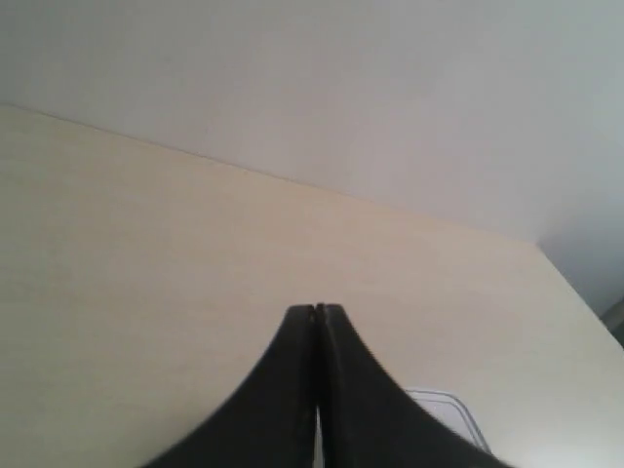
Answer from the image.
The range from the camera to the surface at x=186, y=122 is 653mm.
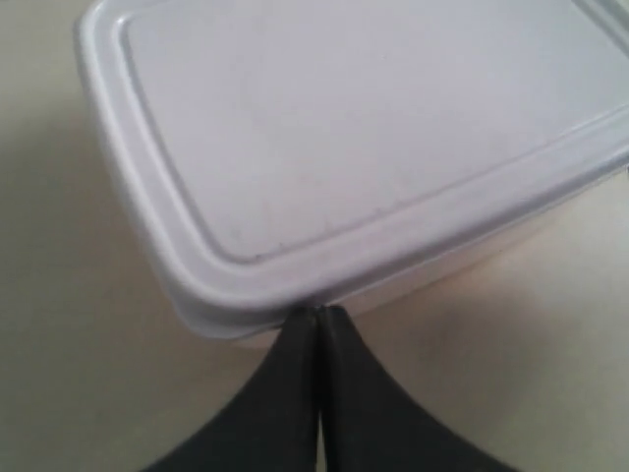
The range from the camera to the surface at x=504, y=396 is 173mm.
